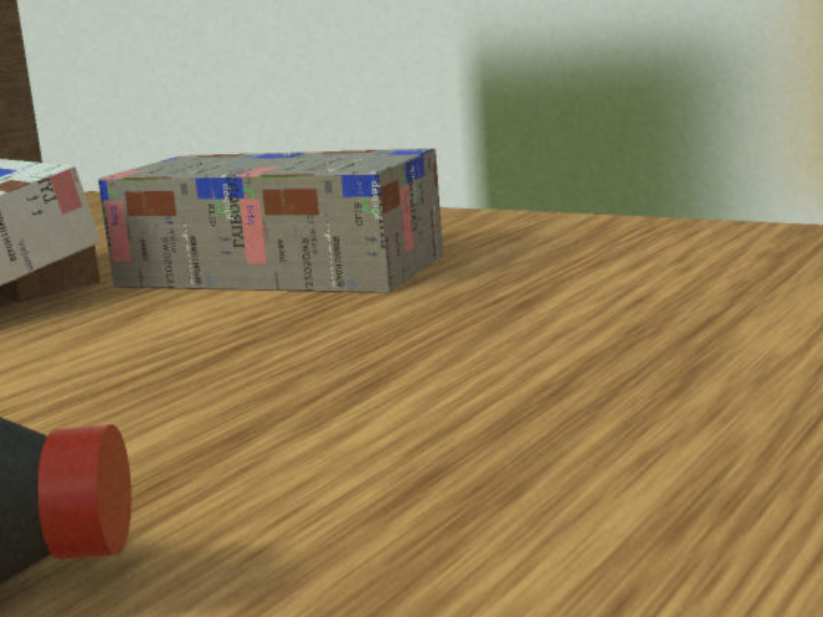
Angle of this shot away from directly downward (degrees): 75°
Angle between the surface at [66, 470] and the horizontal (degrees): 48°
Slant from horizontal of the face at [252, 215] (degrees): 90°
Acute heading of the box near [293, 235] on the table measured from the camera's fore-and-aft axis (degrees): 68°
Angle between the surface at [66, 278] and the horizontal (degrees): 90°
